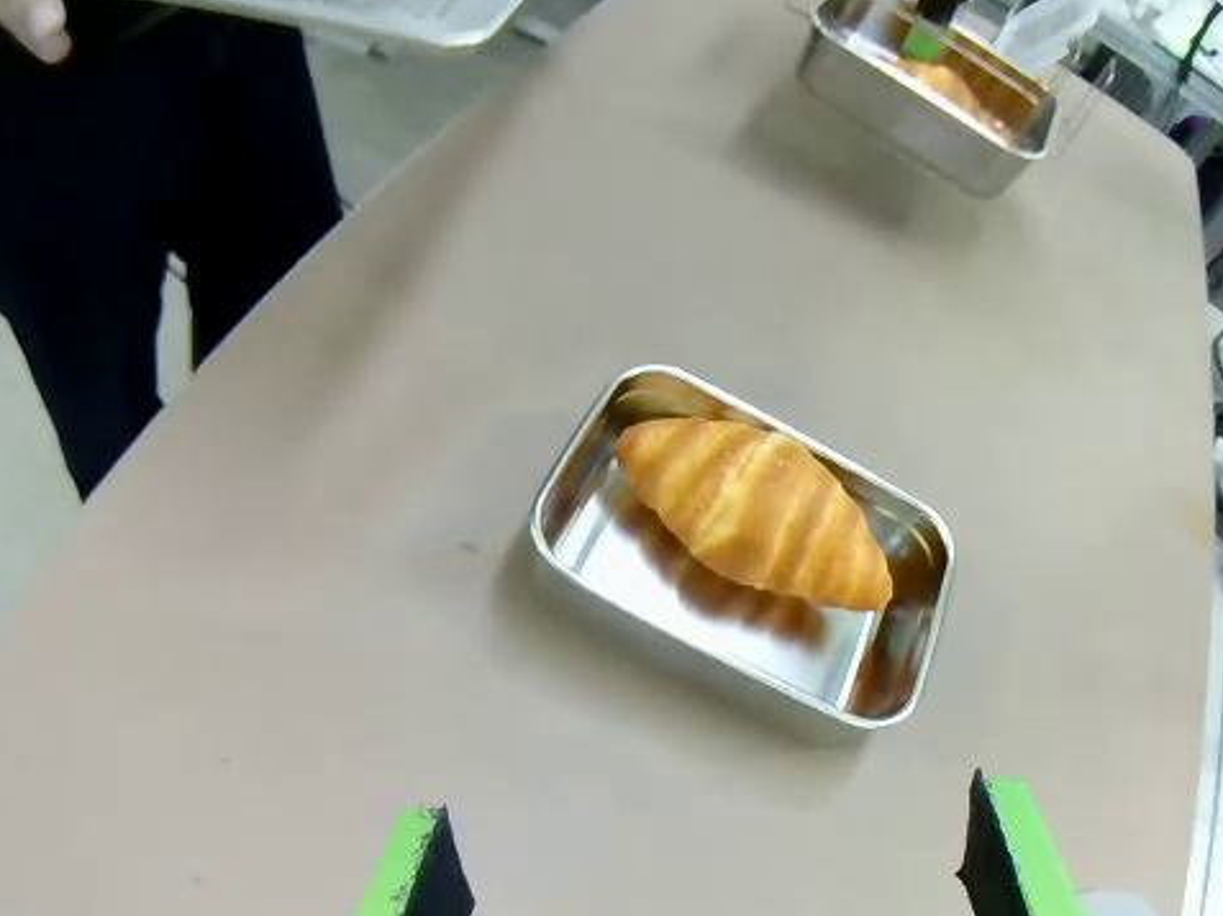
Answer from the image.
Before grasping, the arm should get the container at x=842, y=670 into the image centre. Should the camera yaw right or left?
[A] left
[B] right

[B]

Say someone nudges the container at x=842, y=670 straight away from the middle of the picture. Would it slide left or right?
[A] right
[B] left

[A]

